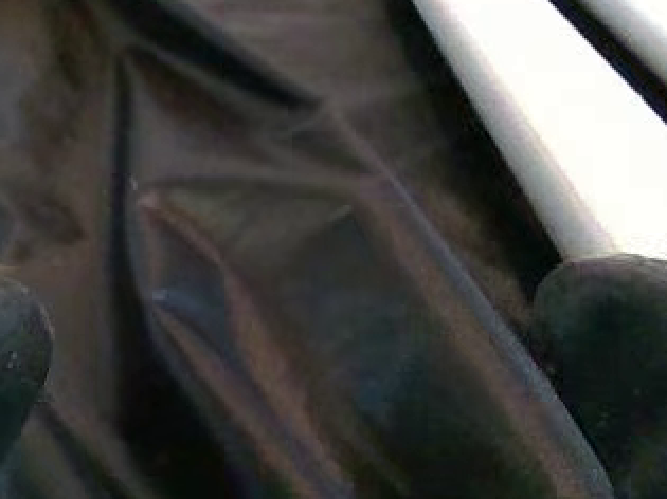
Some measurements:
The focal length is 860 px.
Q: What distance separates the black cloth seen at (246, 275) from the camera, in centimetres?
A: 16.7 cm
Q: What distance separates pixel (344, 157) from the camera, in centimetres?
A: 20.0 cm
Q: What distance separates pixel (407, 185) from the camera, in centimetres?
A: 20.8 cm
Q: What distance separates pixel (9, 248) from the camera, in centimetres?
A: 16.0 cm
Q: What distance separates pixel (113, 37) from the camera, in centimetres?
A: 22.7 cm
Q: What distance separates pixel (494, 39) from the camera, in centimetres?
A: 20.6 cm
